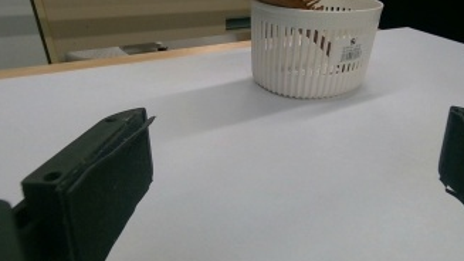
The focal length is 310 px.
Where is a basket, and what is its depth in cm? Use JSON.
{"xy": [312, 44], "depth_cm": 31.7}
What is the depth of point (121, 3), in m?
1.318
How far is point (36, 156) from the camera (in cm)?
24.1
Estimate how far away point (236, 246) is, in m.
0.180
